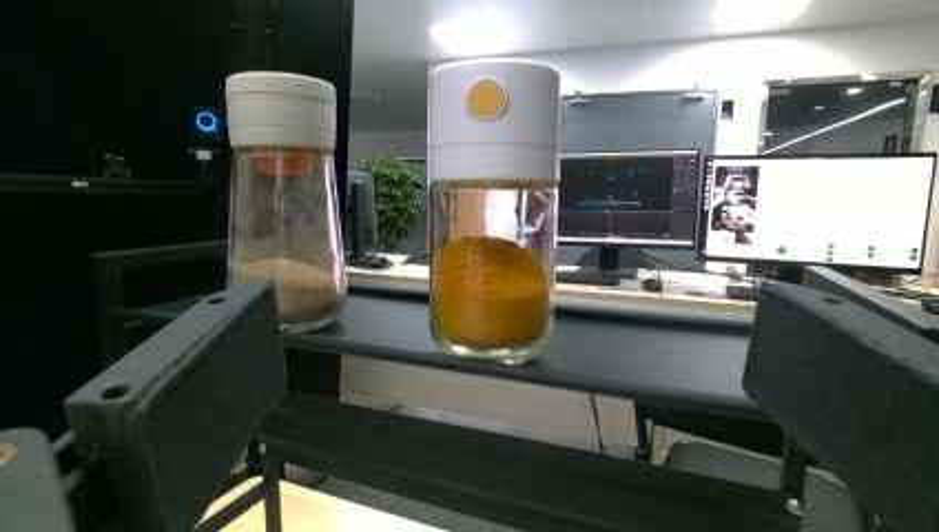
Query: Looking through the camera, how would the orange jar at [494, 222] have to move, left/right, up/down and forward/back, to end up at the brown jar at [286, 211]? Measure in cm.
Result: left 10.8, then up 1.1, then forward 5.2
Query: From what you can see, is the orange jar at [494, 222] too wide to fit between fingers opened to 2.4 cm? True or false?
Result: True
